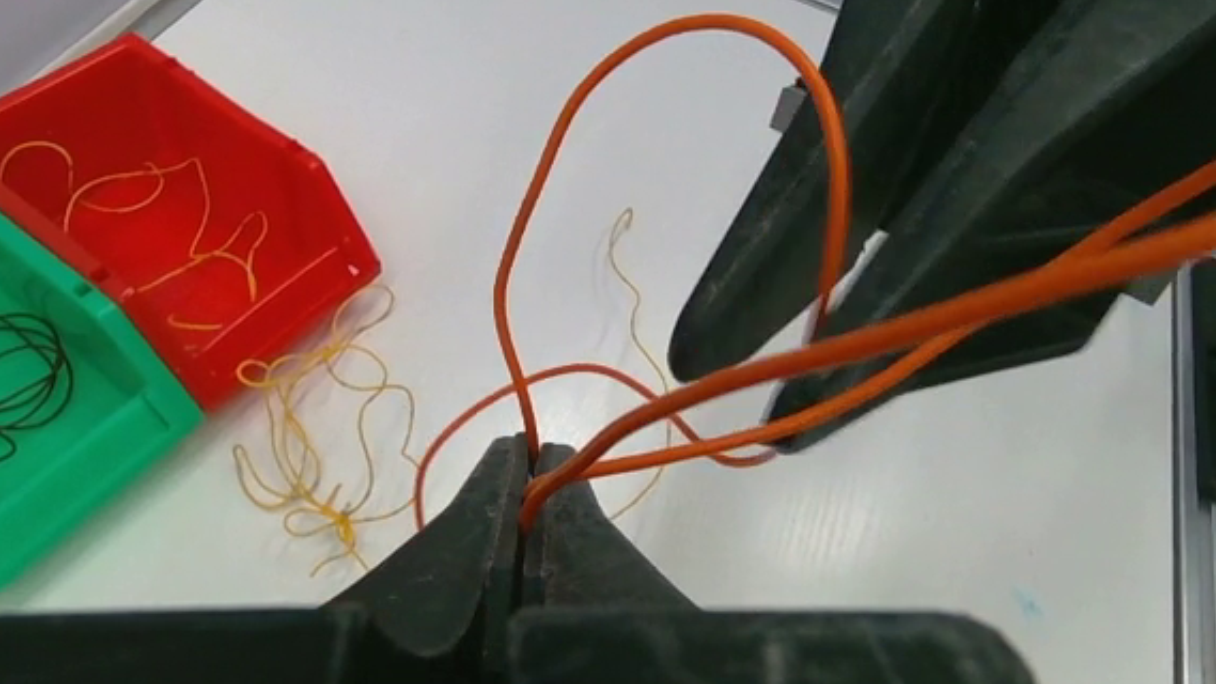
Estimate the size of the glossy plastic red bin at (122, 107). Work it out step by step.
Physical size ≈ 18.3 cm
Opposite edges: (42, 79), (310, 328)
Apparent size = √((310 − 42)² + (328 − 79)²) = 366 px
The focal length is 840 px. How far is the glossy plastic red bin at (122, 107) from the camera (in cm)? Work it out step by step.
Distance from the camera = focal length × physical size ÷ apparent size = 840 × 18.3 ÷ 366 = 42.0 cm
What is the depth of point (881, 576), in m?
0.424
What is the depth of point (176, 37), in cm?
56.2
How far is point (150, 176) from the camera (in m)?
0.481
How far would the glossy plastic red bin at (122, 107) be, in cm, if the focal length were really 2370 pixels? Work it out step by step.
Distance from the camera = focal length × physical size ÷ apparent size = 2370 × 18.3 ÷ 366 = 118.5 cm
